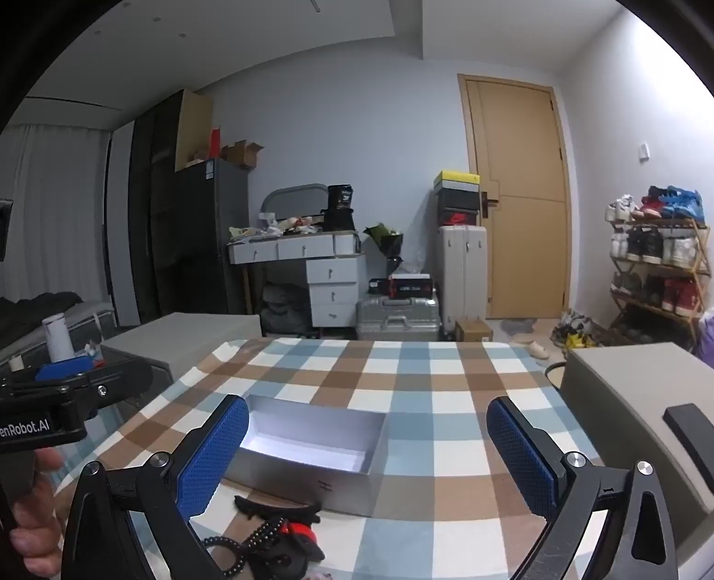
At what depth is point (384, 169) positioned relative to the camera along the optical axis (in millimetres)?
2109

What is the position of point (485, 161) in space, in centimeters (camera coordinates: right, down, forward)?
(100.6, -105.3, 195.7)

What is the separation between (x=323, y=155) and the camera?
2170 mm

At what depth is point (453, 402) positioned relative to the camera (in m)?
0.395

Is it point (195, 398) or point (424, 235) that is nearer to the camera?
point (195, 398)

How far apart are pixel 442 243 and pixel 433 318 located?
0.493m

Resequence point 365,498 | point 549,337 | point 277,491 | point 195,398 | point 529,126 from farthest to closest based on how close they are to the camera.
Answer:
point 529,126 > point 549,337 > point 195,398 > point 277,491 > point 365,498

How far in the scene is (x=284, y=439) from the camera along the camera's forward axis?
1.069 feet

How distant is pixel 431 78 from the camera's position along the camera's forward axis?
1.884 meters

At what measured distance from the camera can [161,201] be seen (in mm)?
2048

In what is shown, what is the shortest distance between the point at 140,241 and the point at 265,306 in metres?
1.541

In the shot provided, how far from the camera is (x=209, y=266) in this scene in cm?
198.9

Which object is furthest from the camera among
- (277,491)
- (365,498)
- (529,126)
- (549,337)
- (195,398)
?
(529,126)

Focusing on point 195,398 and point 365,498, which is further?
point 195,398

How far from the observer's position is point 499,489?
213 mm

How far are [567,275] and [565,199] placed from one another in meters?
0.655

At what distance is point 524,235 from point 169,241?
3.001 meters

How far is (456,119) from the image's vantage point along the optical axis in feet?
6.315

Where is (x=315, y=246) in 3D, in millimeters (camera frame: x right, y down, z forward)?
(-272, -287, 1829)

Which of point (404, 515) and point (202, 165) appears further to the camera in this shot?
point (202, 165)

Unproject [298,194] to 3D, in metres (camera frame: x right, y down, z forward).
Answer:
(-0.476, -0.782, 2.199)

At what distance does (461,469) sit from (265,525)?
0.215 metres

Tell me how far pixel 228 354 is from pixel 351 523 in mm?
518
